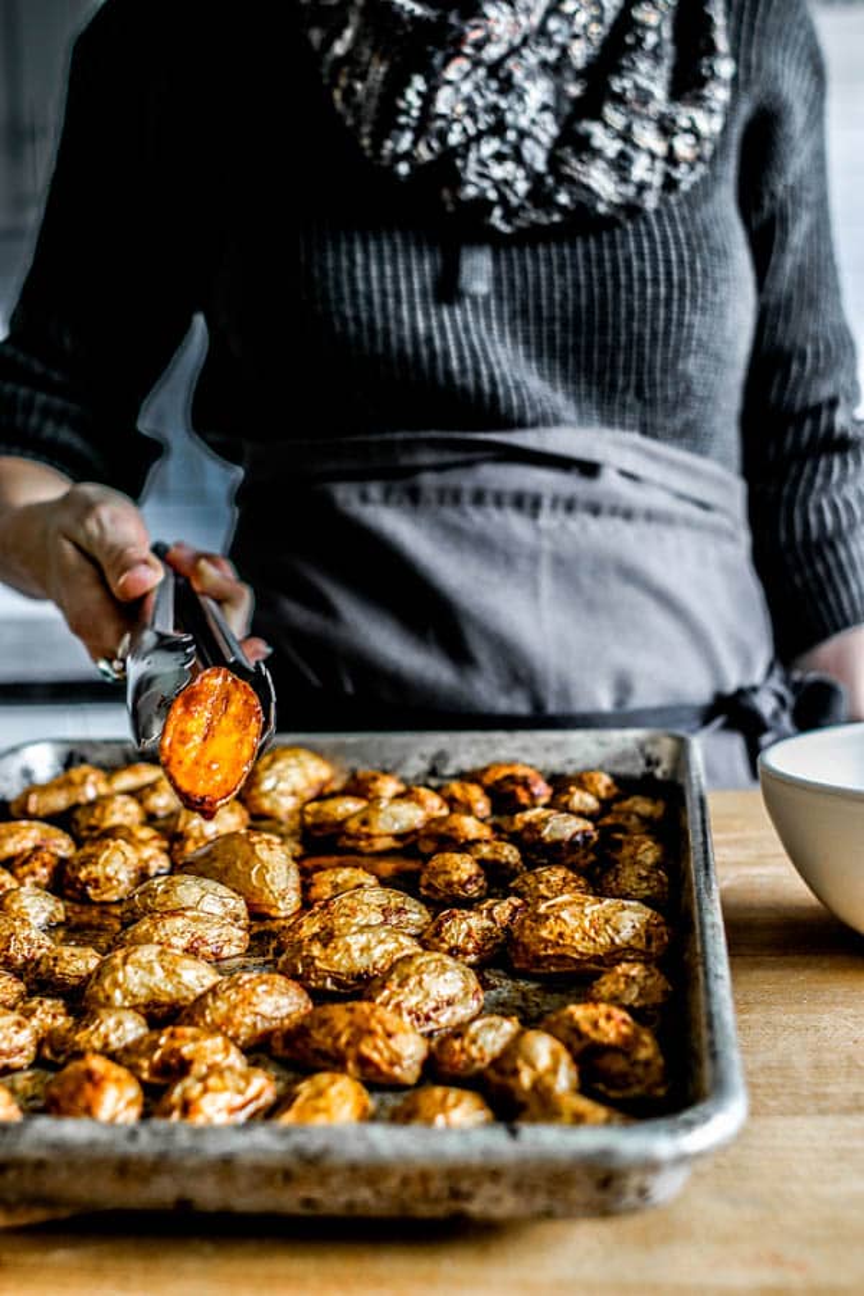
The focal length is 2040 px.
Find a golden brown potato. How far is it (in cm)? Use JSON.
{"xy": [585, 935], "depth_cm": 90.0}
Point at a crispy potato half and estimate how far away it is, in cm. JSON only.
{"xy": [210, 739], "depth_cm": 99.9}
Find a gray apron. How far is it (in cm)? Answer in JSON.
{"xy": [500, 578], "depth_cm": 129.4}
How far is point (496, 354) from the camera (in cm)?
128.3
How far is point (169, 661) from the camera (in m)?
1.000
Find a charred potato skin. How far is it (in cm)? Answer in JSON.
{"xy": [354, 1043], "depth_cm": 81.4}
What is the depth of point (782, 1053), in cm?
86.4
